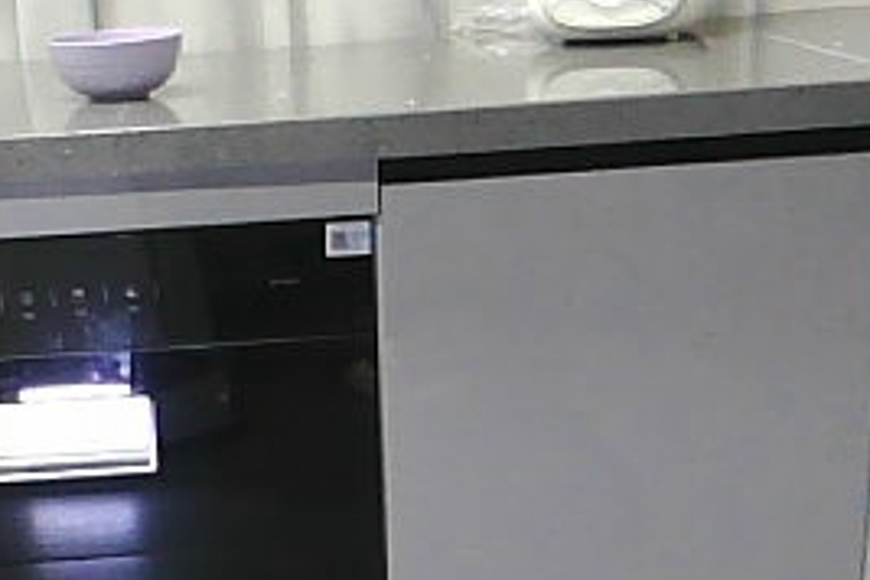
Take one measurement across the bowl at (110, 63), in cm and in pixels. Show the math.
Actual size ≈ 11.0 cm
Opposite edges: (57, 63), (174, 63)
Apparent size = 174 - 57 = 117 px
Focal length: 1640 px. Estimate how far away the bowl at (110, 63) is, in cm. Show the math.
Distance = focal length * actual size / apparent size = 1640 * 11.0 / 117 = 154.2 cm
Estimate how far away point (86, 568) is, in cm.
156.9
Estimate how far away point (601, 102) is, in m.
1.397
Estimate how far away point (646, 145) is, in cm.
141.9
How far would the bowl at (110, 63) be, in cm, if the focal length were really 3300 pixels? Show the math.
Distance = focal length * actual size / apparent size = 3300 * 11.0 / 117 = 310.3 cm
